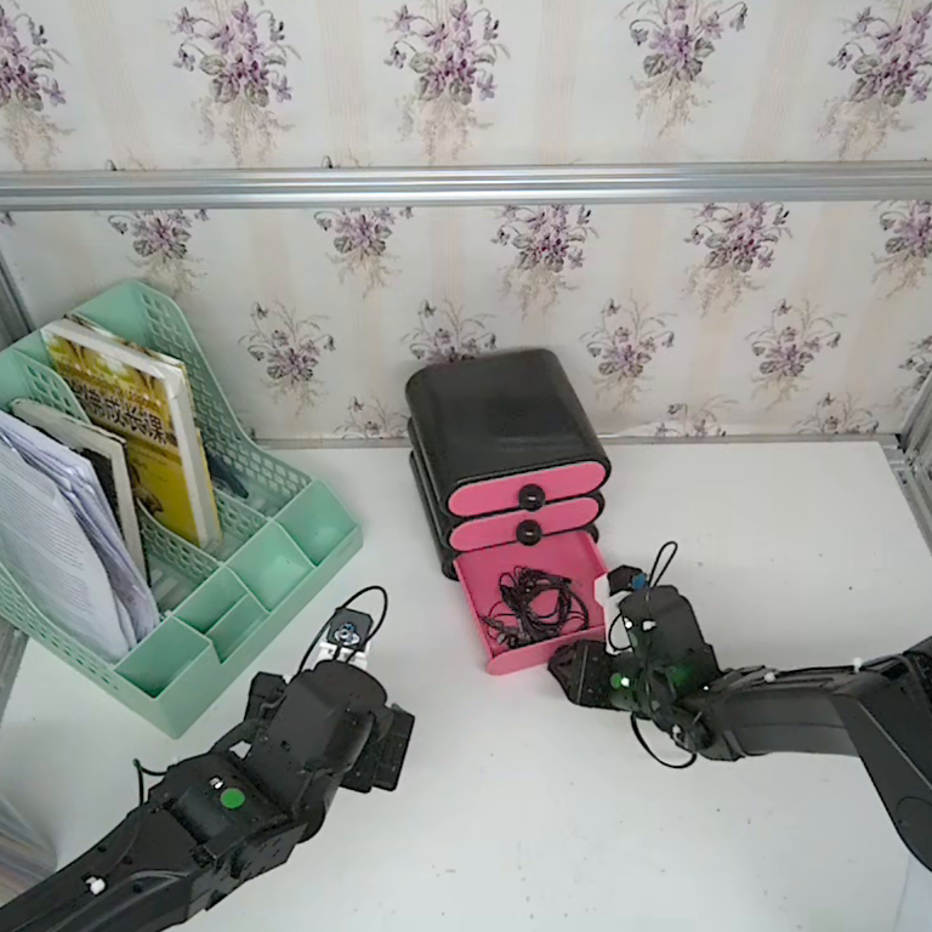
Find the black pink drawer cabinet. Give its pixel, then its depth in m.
(505, 450), 0.979 m
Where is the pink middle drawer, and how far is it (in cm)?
(528, 527), 101.4 cm
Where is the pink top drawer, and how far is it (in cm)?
(527, 490), 96.9 cm
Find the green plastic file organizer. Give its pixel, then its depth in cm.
(223, 603), 99.1 cm
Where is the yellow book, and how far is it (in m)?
(135, 392), 0.941 m
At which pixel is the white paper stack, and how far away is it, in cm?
(94, 580), 87.6 cm
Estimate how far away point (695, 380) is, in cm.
121.3
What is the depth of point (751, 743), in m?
0.694
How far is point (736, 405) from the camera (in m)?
1.240
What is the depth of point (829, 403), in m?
1.241
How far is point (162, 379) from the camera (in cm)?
91.9
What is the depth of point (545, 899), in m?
0.847
